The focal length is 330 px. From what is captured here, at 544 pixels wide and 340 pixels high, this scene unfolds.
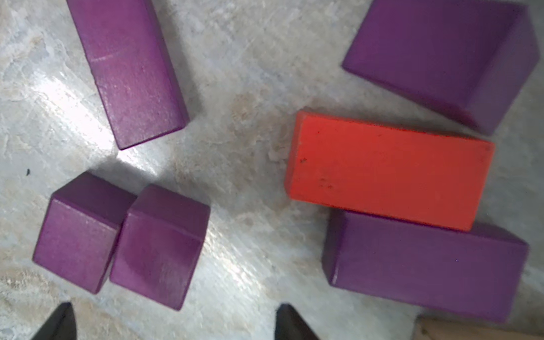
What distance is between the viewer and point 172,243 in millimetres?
116

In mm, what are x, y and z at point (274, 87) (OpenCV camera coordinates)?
(0, -29, 129)

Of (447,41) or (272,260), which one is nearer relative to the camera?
(447,41)

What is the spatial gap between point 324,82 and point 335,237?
53 millimetres

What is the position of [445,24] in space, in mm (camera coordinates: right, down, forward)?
(50, -42, 114)

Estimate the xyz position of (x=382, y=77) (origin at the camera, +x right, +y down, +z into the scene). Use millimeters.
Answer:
(35, -29, 122)

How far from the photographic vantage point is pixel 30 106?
0.121 meters

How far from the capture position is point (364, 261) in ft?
0.443

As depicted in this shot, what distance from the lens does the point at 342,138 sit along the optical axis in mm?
121

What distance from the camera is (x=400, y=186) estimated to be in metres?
0.128

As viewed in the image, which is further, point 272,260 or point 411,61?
point 272,260

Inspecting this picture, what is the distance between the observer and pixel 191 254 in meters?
0.117

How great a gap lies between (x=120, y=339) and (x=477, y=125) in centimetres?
16.1

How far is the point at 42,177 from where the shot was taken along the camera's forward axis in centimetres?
13.0

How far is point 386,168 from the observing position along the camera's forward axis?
0.411 feet

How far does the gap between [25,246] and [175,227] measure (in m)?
0.086

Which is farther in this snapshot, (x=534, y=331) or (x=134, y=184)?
(x=534, y=331)

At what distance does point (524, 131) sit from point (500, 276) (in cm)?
4.7

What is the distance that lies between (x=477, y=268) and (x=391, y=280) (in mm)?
26

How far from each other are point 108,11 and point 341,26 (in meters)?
0.082

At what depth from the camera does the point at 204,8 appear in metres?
0.118
